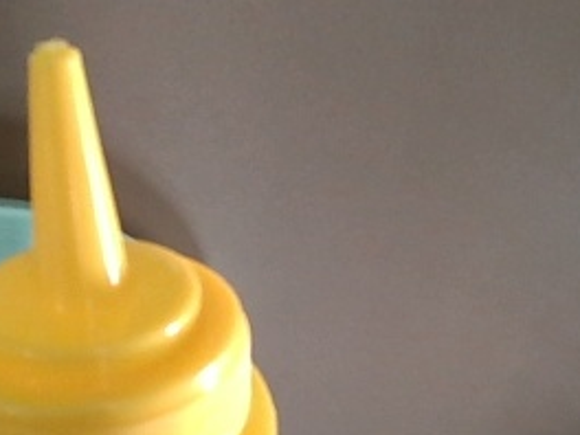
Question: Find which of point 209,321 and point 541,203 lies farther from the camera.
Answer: point 541,203

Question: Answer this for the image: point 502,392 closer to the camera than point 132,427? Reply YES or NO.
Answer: NO

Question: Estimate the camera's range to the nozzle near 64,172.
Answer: 9.1 cm

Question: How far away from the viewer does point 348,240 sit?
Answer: 36.3 cm

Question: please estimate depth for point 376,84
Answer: 32.4 cm

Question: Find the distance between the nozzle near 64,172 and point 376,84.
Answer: 24.3 cm

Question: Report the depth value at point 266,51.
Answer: 30.6 cm

